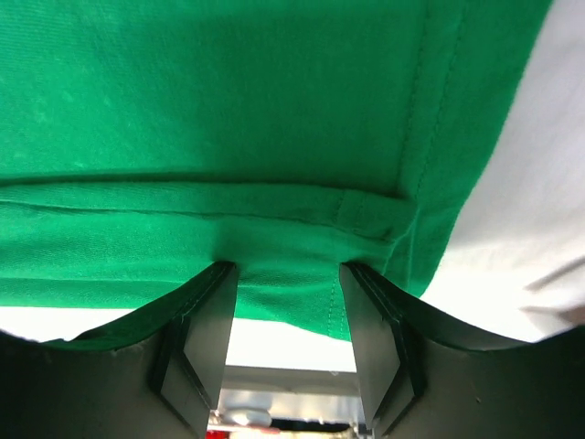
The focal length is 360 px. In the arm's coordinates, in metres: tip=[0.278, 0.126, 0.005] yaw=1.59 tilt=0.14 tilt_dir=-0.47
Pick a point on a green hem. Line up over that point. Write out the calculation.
Green hem: pixel (274, 238)
Spot straight below the gripper: (283, 263)
Error right in the image ~ -0.002 m
Error up in the image ~ 0.030 m
Image right, in the arm's axes = (cos(yaw), sin(yaw)) = (cos(1.59), sin(1.59)) = (-0.019, 1.000)
Image up, in the arm's axes = (-sin(yaw), cos(yaw)) = (-1.000, -0.019)
Move = error right * image right + error up * image up = -0.002 * (-0.019, 1.000) + 0.030 * (-1.000, -0.019) = (-0.030, -0.003) m
New position = tip + move = (0.278, 0.126) + (-0.030, -0.003) = (0.248, 0.123) m
Length of the move = sqrt((-0.030)**2 + (-0.003)**2) = 0.030 m
Already lined up (within 0.02 m)? 0.030 >= 0.02, so no
